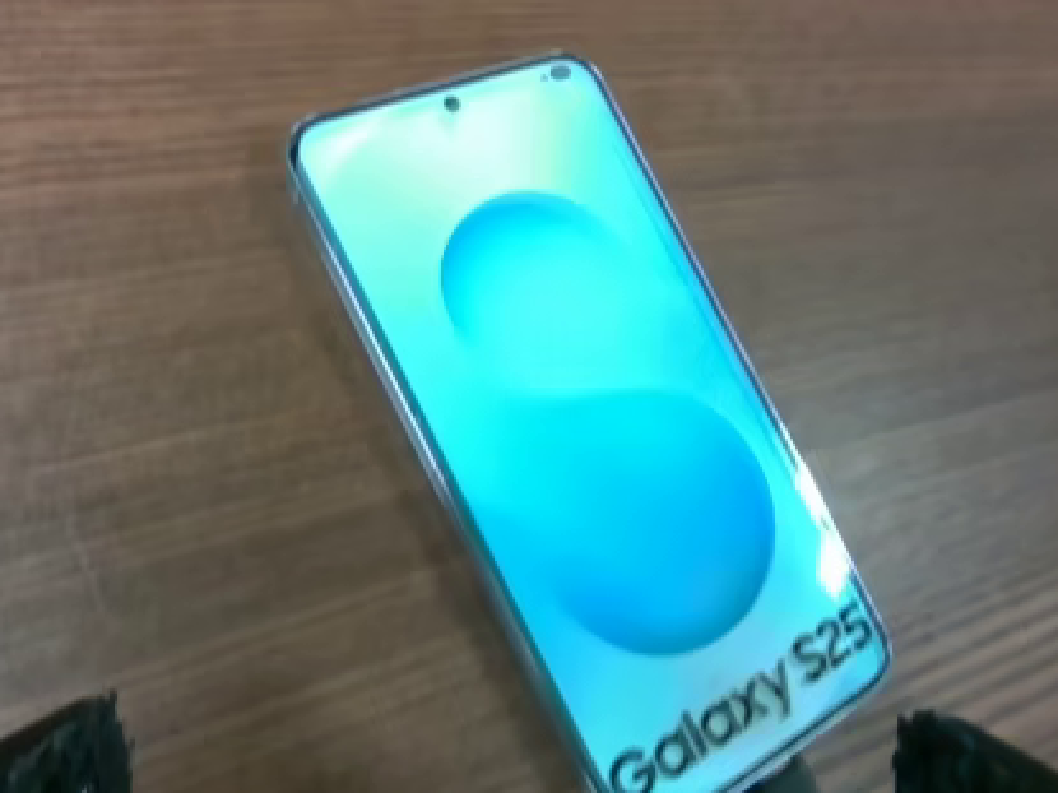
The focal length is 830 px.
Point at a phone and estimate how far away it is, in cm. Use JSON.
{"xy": [600, 442], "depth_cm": 15.7}
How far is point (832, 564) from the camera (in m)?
0.166
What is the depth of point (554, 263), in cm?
16.1
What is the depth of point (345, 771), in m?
0.136
